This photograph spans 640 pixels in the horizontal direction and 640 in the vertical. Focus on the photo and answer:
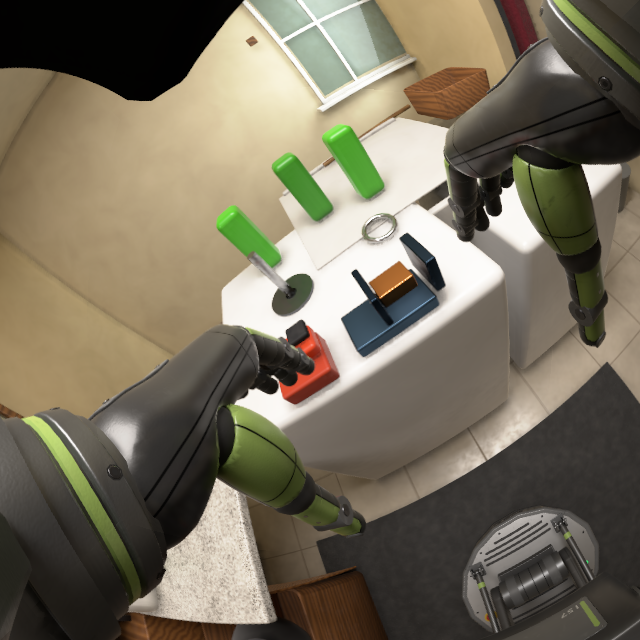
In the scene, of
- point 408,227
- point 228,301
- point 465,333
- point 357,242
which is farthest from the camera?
point 228,301

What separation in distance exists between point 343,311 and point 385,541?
1149mm

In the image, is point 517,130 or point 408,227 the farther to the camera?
point 408,227

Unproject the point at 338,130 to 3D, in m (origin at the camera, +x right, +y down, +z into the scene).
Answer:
(0.053, -0.546, 0.734)

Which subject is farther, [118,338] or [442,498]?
[118,338]

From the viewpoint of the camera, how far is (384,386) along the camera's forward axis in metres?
0.667

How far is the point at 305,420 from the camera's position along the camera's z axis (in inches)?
26.30

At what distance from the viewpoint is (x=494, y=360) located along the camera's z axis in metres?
0.790

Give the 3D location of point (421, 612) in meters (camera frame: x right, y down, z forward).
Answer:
(0.448, 1.292, 0.794)

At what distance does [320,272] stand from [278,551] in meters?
1.566

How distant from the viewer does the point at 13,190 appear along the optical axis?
125.3cm

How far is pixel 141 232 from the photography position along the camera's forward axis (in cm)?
195.6

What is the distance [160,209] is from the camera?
6.231 feet

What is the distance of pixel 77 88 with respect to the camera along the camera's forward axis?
106.1 cm

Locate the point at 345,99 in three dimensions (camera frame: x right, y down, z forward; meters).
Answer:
(0.186, -1.607, 1.740)

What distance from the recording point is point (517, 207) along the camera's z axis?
0.684 m

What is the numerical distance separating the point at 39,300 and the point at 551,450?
133.56 inches

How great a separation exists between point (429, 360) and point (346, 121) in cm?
198.4

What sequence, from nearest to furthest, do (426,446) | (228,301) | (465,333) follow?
(465,333), (228,301), (426,446)

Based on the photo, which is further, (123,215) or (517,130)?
(123,215)

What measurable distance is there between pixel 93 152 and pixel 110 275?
1.053 meters

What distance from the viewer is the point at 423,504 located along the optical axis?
1.114 m

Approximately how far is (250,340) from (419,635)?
5.186ft
